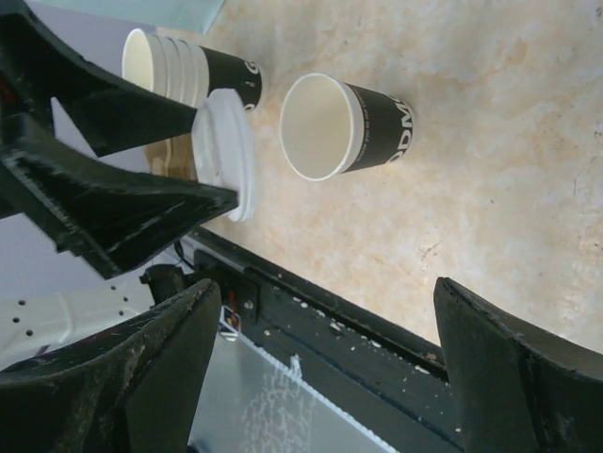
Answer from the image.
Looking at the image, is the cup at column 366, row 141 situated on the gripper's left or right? right
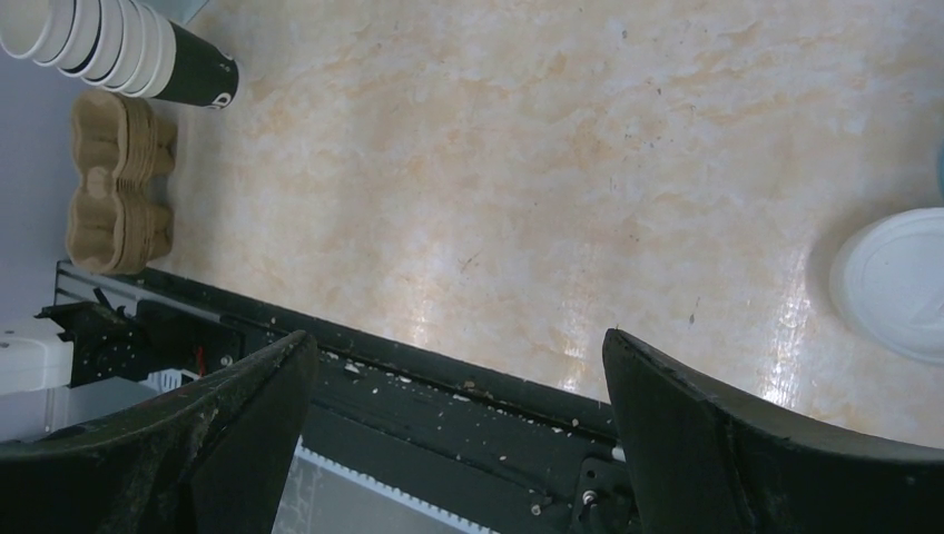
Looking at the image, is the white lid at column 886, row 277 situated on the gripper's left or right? right
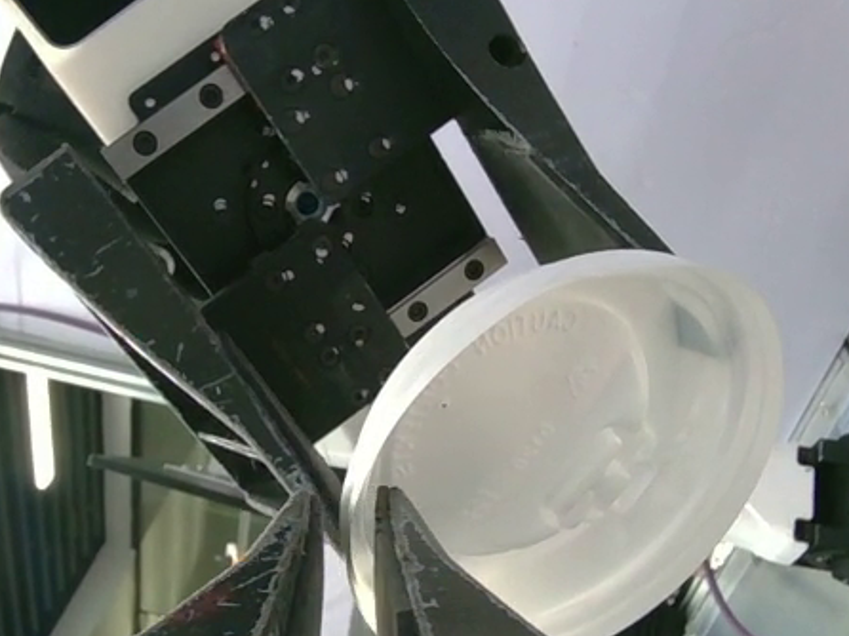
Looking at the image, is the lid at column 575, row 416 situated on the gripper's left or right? right
